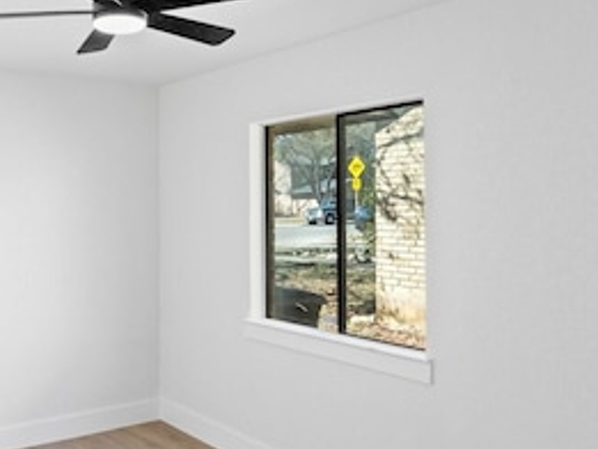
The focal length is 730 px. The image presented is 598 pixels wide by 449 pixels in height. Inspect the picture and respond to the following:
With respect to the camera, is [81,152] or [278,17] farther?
[81,152]

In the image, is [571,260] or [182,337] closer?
[571,260]

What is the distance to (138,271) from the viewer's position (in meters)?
5.11

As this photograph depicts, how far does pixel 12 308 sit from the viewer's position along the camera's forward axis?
177 inches

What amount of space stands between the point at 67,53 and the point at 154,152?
128cm

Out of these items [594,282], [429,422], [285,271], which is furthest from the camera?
[285,271]

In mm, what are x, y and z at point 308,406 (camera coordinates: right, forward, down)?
(31, 4010, 984)

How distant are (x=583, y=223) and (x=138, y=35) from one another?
2228mm

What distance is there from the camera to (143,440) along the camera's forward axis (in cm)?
473

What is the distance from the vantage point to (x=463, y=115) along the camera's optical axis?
3.24 metres

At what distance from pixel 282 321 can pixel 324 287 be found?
1.21ft

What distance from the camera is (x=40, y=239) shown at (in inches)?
182

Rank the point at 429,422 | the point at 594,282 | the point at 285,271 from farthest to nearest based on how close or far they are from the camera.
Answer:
the point at 285,271
the point at 429,422
the point at 594,282

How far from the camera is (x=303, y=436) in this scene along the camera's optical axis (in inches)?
159

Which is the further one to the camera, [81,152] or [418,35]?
[81,152]

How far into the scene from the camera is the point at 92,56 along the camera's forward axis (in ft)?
13.5

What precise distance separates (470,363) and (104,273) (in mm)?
2684

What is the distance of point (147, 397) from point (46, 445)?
826 mm

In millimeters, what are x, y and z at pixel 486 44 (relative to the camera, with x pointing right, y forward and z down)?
(758, 3136, -745)

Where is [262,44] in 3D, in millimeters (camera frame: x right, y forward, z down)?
(-214, 3993, -987)

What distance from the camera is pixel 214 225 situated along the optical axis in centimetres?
467

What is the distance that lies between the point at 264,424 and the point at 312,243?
1.10 m

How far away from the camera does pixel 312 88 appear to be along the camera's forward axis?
3.94 meters
